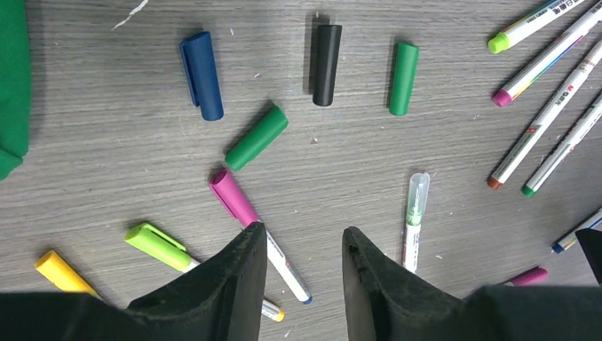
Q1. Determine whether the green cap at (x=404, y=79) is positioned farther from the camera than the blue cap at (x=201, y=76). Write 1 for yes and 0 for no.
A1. 1

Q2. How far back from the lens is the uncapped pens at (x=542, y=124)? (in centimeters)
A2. 27.4 centimeters

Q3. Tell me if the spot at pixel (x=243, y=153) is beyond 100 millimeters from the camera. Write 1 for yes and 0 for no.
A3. 1

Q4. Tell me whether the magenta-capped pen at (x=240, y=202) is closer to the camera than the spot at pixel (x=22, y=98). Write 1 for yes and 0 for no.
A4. 0

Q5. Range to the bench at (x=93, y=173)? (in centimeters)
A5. 19.9 centimeters

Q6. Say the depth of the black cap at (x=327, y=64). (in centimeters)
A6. 19.3 centimeters

